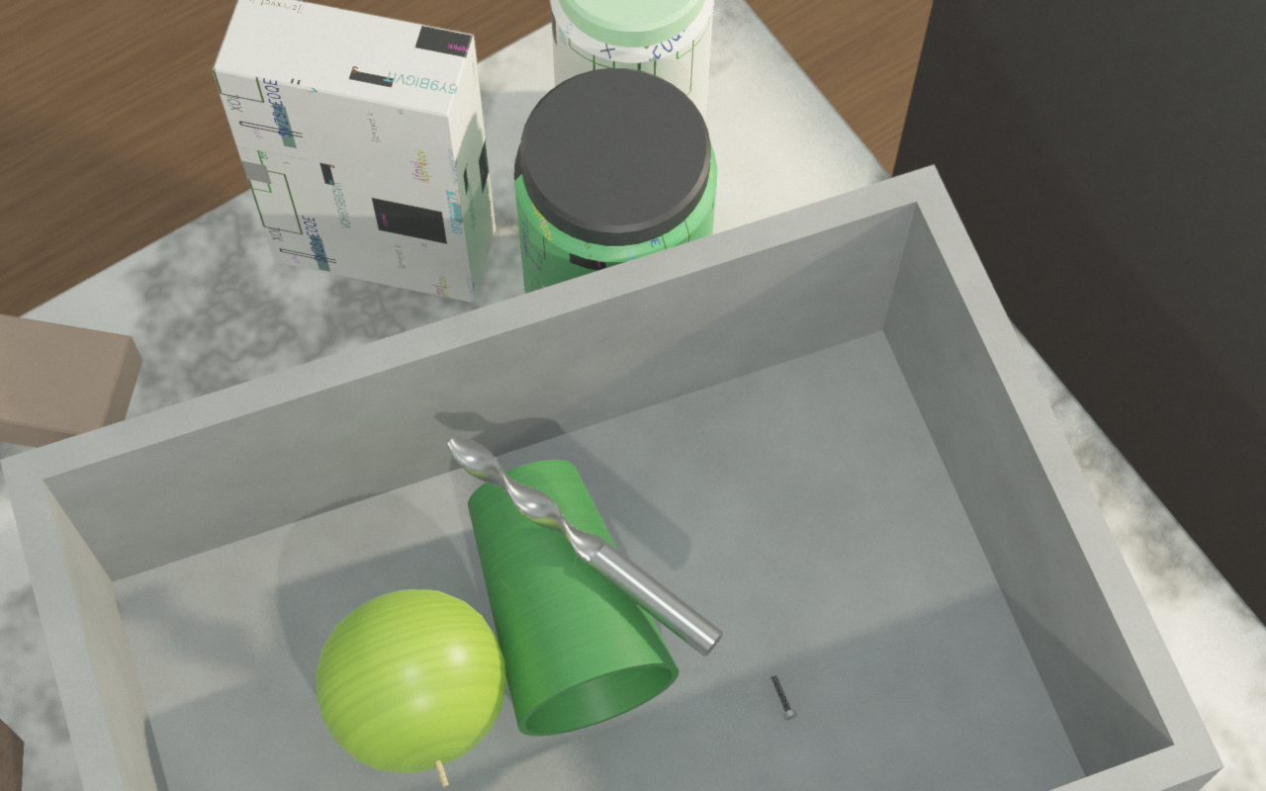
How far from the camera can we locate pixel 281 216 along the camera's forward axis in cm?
90.3

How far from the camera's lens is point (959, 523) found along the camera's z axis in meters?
0.894

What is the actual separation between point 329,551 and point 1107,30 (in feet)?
1.694

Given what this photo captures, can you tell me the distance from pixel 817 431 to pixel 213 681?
0.280 meters

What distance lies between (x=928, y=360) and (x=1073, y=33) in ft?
1.130

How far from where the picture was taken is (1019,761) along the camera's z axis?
33.50 inches

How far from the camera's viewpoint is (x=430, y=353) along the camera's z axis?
796mm

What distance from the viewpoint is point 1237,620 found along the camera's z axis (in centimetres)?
87.9

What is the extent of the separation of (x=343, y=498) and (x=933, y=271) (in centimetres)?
26.7

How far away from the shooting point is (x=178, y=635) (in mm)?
871

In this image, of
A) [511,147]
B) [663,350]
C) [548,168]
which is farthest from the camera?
[511,147]

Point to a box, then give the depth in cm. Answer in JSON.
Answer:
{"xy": [361, 143], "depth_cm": 82.8}

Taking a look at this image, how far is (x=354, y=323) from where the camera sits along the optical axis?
93.5 cm

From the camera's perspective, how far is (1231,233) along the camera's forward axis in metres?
1.112

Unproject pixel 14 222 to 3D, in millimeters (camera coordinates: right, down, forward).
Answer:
(-579, -161, 1941)

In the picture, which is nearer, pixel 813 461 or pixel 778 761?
pixel 778 761

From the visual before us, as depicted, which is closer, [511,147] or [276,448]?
[276,448]

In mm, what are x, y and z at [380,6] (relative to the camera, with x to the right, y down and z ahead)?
(-249, -383, 2043)
